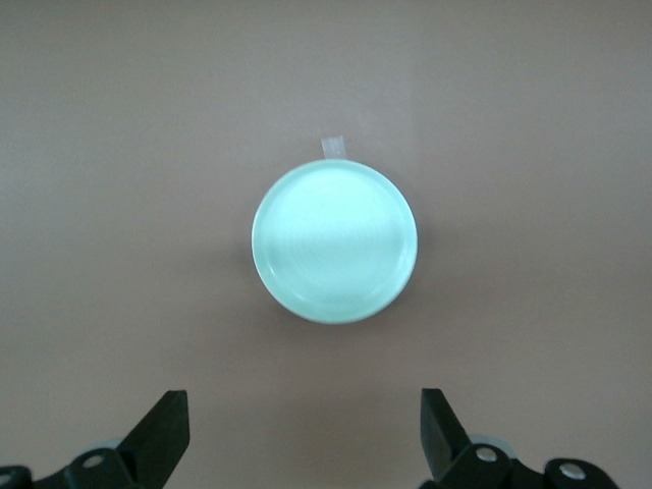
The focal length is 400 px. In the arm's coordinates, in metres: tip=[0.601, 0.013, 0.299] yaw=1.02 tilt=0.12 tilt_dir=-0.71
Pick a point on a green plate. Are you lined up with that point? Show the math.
Green plate: at (333, 233)
Where the gripper would land: (324, 251)
Error right in the picture: about 0.011 m
Error up in the picture: about 0.021 m
Picture right, in the arm's axes = (cos(yaw), sin(yaw)) = (cos(1.02), sin(1.02)) = (0.523, 0.852)
Picture up, in the arm's axes = (-sin(yaw), cos(yaw)) = (-0.852, 0.523)
Move = error right * picture right + error up * picture up = 0.011 * (0.523, 0.852) + 0.021 * (-0.852, 0.523) = (-0.012, 0.020) m
New position = tip + move = (0.601, 0.013) + (-0.012, 0.020) = (0.589, 0.033) m
Distance to move = sqrt((-0.012)^2 + 0.020^2) = 0.023 m
Lined up (within 0.02 m)? 0.023 >= 0.02, so no
